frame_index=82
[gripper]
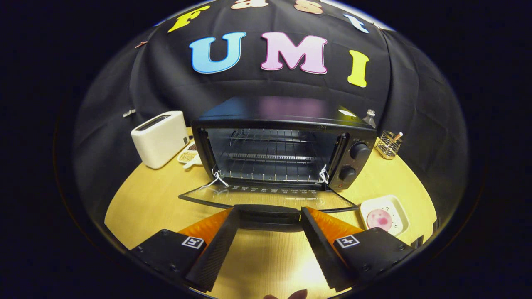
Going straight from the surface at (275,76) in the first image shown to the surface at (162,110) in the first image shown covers 29.0 inches.
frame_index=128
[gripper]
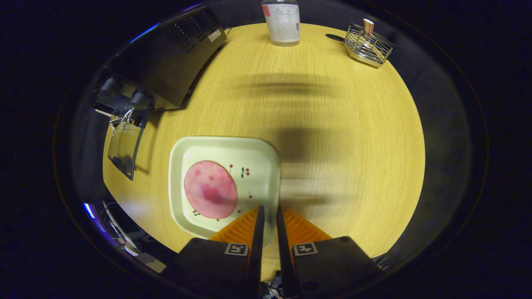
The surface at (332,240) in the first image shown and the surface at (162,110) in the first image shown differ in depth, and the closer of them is the surface at (332,240) in the first image shown.
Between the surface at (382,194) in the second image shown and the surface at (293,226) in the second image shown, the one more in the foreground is the surface at (293,226) in the second image shown.
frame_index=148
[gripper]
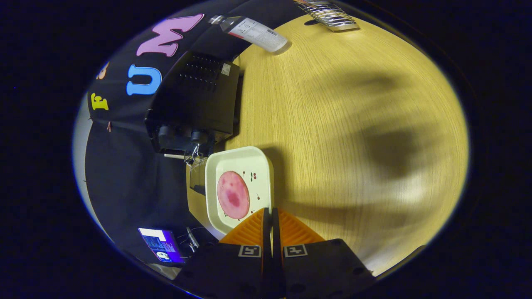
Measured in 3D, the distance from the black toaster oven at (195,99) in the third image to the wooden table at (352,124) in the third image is 10.2 inches.
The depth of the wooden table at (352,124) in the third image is 4.6 inches.
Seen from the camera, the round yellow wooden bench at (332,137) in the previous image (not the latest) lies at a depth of 5.8 inches.
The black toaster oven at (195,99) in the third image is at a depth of 8.3 inches.
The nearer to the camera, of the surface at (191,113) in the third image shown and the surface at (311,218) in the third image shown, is the surface at (311,218) in the third image shown.
